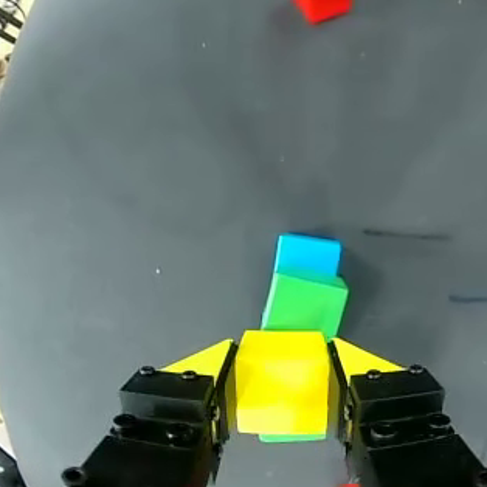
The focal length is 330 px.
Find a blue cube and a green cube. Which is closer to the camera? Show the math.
Blue cube: pixel (300, 252), depth ≈ 15.2 cm
Green cube: pixel (306, 301), depth ≈ 12.3 cm
Depths: 12.3 < 15.2
Answer: green cube
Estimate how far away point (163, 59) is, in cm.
19.1
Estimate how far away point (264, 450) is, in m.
0.183
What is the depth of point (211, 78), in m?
0.188
